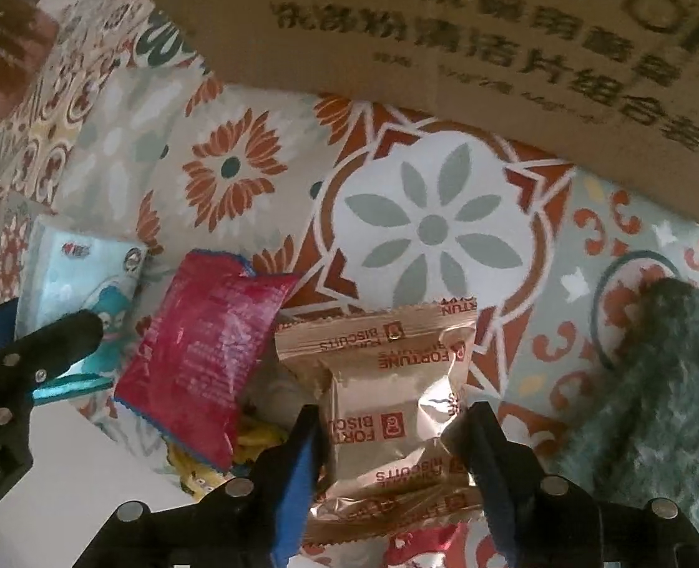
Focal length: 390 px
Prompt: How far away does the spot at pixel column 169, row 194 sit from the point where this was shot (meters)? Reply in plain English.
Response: The spot at pixel column 169, row 194 appears at a camera distance of 0.168 metres.

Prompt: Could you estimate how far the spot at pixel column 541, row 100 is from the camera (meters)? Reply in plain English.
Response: The spot at pixel column 541, row 100 sits 0.097 metres from the camera.

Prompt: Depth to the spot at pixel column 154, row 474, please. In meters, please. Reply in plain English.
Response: The distance from the camera to the spot at pixel column 154, row 474 is 0.159 metres.

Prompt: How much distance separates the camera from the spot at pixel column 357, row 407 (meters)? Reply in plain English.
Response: The spot at pixel column 357, row 407 sits 0.101 metres from the camera.

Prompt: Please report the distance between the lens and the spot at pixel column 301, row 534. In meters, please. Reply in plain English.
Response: From the viewpoint of this photo, the spot at pixel column 301, row 534 is 0.078 metres away.

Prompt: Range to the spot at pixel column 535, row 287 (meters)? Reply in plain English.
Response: The distance from the camera to the spot at pixel column 535, row 287 comes out to 0.130 metres.

